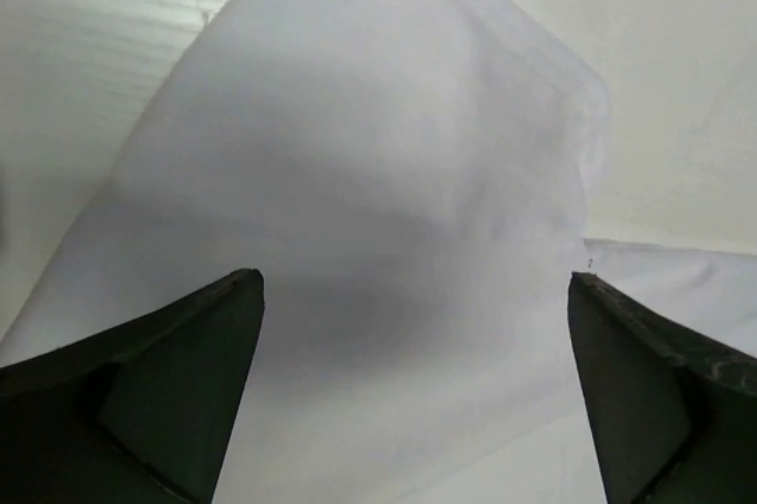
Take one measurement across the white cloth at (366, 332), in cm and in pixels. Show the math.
True size ≈ 24.2 cm
Endpoints: (218, 492), (601, 82)
Apparent size = √((601 − 218)² + (492 − 82)²) = 561 px
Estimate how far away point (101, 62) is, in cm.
18.3
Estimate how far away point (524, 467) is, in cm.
27.8
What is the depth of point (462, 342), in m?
0.250
